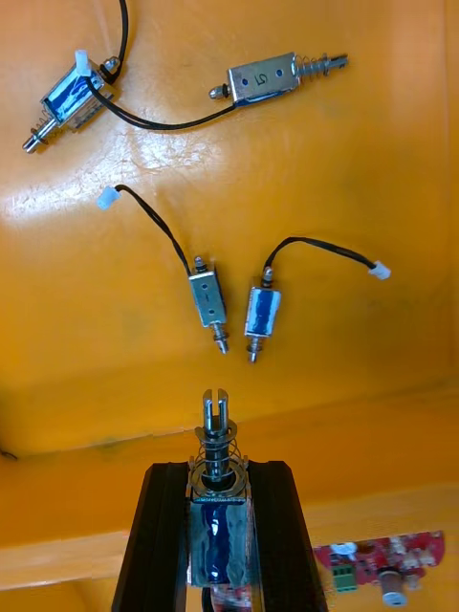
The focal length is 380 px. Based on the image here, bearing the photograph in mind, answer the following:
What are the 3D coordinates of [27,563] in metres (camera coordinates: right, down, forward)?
(-0.103, 0.143, 0.199)

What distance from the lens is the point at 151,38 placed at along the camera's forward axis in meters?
0.171

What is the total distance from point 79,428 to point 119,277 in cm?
11.2

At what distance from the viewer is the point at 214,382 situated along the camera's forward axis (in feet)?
0.766

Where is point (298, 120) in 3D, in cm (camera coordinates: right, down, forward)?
(3.8, -8.5, 18.1)

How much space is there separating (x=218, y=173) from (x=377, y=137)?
8.0 centimetres

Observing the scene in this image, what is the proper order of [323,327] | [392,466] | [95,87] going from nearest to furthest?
[95,87] → [392,466] → [323,327]

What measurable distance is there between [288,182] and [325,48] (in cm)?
6.1

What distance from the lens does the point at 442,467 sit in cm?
18.1

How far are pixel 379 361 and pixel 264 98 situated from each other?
0.524 feet

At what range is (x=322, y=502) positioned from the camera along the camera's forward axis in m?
0.180

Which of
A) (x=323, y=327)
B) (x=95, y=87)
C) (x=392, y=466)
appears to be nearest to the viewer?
(x=95, y=87)

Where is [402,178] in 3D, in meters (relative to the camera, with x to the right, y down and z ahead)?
(0.092, -0.060, 0.188)

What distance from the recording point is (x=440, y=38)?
0.167 meters

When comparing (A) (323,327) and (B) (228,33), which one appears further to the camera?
(A) (323,327)

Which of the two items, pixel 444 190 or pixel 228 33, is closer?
pixel 228 33

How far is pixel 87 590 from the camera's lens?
0.306 m

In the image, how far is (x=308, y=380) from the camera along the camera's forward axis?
23.1 centimetres

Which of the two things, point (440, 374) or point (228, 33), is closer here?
point (228, 33)

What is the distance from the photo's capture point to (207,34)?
17.0 cm

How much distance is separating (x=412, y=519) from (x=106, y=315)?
0.192m

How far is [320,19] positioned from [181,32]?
6.3cm

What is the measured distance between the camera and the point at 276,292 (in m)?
0.197
